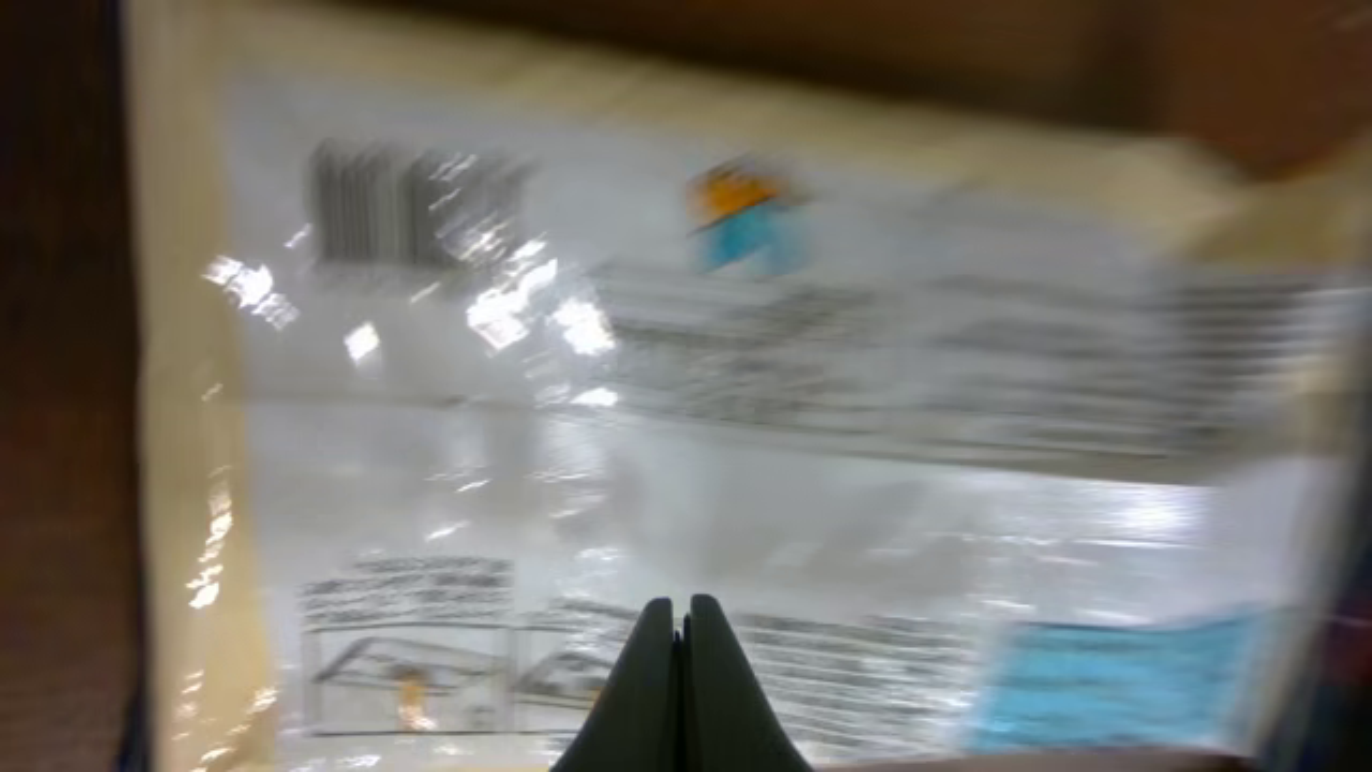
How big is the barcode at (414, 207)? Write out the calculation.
Physical size ≈ 3.3 cm
Endpoints: (310, 201), (515, 213)
Size in pixels = √((515 - 310)² + (213 - 201)²) = 205 px
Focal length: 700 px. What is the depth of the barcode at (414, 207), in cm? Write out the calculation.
Depth = focal length × physical size / size in pixels = 700 × 3.3 / 205 = 11.3 cm
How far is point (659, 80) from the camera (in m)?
0.121
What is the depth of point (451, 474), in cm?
12.5
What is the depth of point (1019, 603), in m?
0.158
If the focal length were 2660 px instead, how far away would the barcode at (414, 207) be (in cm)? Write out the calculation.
Depth = focal length × physical size / size in pixels = 2660 × 3.3 / 205 = 42.8 cm
